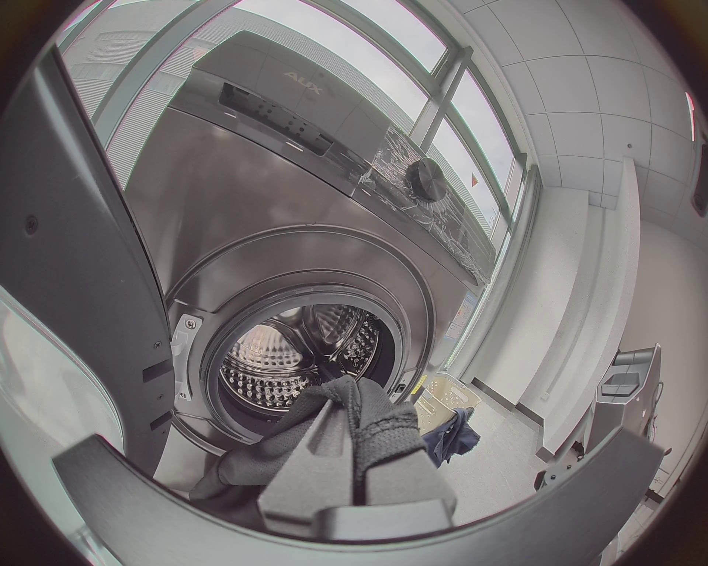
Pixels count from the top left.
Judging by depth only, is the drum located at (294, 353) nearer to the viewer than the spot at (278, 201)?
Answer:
No
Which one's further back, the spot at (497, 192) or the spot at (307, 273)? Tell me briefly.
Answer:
The spot at (497, 192), I'd say.
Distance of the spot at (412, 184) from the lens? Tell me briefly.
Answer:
Estimated at 8.4 in.
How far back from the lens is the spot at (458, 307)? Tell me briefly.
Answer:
That's 14.1 in.
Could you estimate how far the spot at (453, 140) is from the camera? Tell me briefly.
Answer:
The spot at (453, 140) sits about 44.5 in away.
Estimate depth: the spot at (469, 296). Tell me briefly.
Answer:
14.5 in or so.
